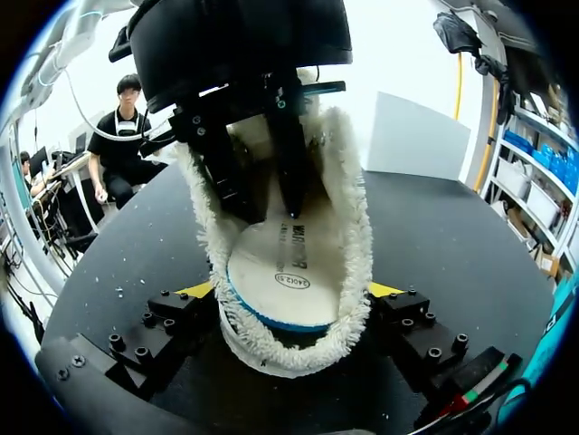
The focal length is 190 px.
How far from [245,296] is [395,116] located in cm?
32.6

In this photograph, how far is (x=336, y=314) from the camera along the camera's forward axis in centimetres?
6.4

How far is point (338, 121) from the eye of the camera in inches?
3.65

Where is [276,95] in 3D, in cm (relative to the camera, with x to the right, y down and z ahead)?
(-0.7, -6.4, 8.9)

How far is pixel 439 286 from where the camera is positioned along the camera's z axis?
0.11 meters

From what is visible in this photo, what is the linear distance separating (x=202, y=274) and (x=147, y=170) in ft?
4.30

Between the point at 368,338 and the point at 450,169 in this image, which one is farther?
the point at 450,169

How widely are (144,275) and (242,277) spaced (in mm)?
104

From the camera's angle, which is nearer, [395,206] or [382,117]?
[395,206]

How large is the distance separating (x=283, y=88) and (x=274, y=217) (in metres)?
0.09

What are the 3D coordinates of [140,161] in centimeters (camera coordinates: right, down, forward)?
(-102.3, -36.3, 98.6)

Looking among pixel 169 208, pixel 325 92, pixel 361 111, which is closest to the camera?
pixel 325 92

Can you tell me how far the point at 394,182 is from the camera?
0.901 feet

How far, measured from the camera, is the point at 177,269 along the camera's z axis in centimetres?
12.5

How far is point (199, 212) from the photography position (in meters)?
0.09

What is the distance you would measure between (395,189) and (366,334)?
8.87 inches

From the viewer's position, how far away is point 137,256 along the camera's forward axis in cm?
13.0

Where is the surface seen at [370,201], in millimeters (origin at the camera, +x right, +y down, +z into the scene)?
(99, -16, 218)

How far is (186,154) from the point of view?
0.310 feet

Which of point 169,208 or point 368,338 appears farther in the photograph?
point 169,208

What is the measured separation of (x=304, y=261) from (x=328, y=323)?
4.1cm

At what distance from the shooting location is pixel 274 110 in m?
0.10

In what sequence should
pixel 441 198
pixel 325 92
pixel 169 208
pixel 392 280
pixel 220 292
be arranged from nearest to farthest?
pixel 220 292
pixel 325 92
pixel 392 280
pixel 169 208
pixel 441 198
